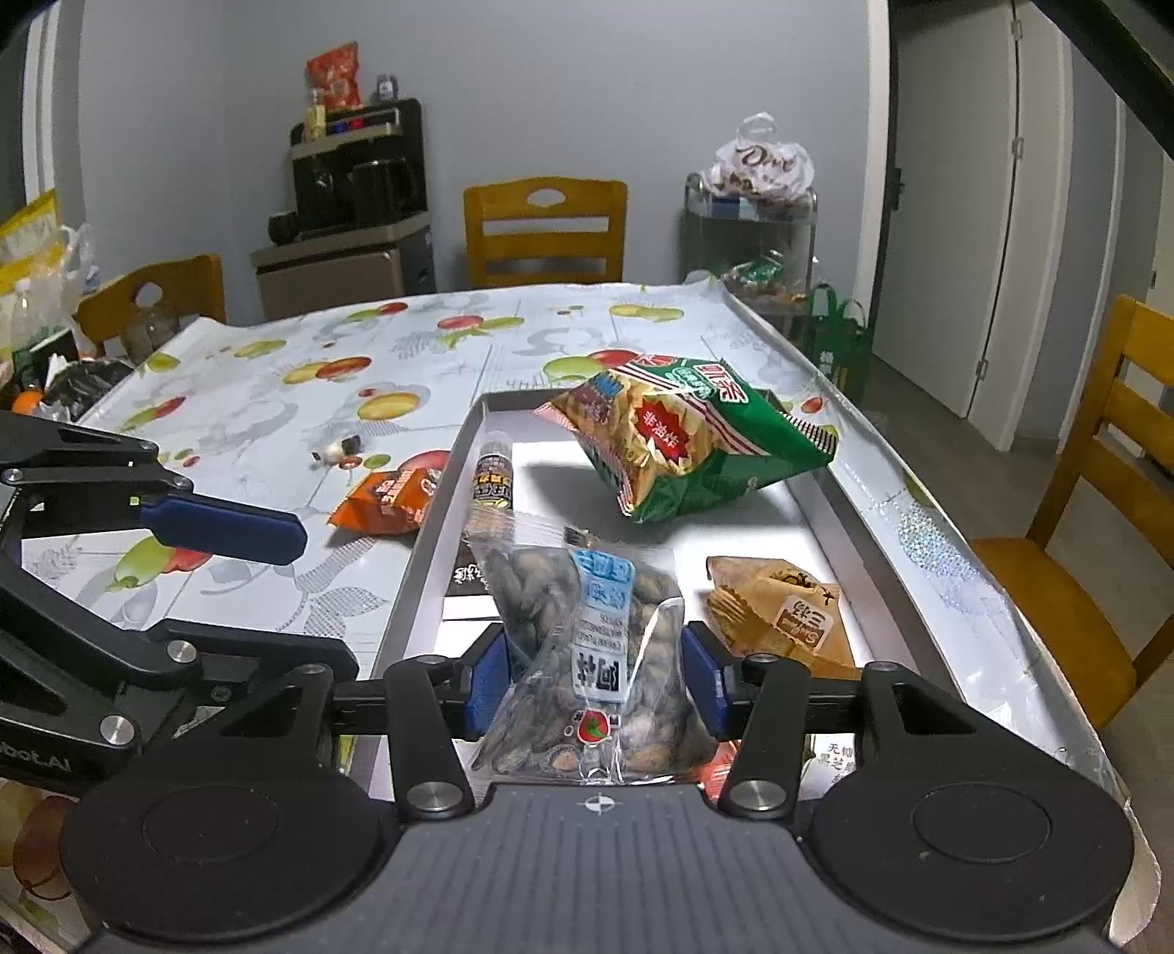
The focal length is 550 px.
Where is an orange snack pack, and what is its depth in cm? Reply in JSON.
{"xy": [388, 498], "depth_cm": 27.7}
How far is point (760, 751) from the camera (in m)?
0.068
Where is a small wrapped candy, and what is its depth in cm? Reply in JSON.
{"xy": [337, 449], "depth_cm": 35.2}
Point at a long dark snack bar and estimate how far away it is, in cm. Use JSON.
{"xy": [489, 478], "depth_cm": 28.9}
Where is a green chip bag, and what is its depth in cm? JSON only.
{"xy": [682, 433], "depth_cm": 24.6}
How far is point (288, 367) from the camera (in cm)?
52.7
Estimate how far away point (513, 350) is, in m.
0.516
